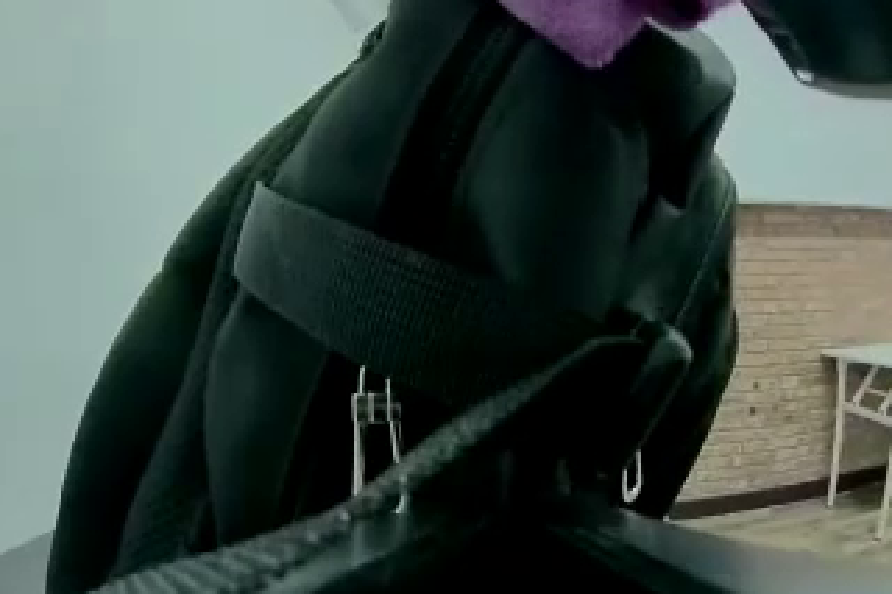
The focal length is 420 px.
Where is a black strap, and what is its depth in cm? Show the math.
Position in the image: (455, 333)
Edge pixels: (385, 374), (431, 257)
Apparent size = √((431 - 385)² + (374 - 257)²) = 126 px
Physical size ≈ 2.7 cm
Distance from the camera = focal length · physical size / apparent size = 420 · 2.7 / 126 = 9.0 cm
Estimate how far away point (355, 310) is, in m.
0.09
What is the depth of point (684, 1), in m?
0.07
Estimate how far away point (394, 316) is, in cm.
8.5
